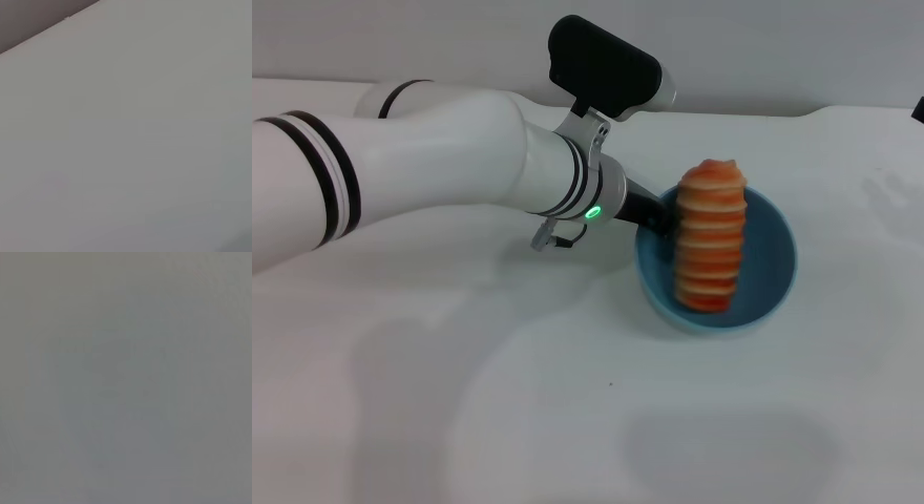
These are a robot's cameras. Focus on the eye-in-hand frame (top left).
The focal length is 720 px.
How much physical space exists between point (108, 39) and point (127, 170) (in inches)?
2.97

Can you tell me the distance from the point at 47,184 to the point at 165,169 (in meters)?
0.05

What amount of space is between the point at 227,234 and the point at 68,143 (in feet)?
0.25

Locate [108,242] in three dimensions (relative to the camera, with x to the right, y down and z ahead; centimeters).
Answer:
(-0.7, 4.5, 28.5)

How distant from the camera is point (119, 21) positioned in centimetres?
35.7

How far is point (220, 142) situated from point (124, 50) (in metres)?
0.07

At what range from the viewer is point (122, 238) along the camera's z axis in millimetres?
286

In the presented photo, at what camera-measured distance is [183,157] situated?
0.31 m

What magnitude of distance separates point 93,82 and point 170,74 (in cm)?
3.6

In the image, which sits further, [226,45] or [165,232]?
[226,45]

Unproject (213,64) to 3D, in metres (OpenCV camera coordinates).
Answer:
(0.041, -0.029, 0.342)

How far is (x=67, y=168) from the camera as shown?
30.4 cm

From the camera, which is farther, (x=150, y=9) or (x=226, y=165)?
(x=150, y=9)

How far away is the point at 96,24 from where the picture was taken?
35.5cm

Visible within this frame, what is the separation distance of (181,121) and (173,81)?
2.4 centimetres

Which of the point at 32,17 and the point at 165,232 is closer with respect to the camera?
the point at 165,232

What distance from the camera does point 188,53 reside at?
0.35 metres

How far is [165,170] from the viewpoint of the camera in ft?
1.00

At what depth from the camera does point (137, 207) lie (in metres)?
0.29

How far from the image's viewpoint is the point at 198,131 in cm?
31.8

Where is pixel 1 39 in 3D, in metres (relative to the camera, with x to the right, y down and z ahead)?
(-0.064, -0.044, 0.371)
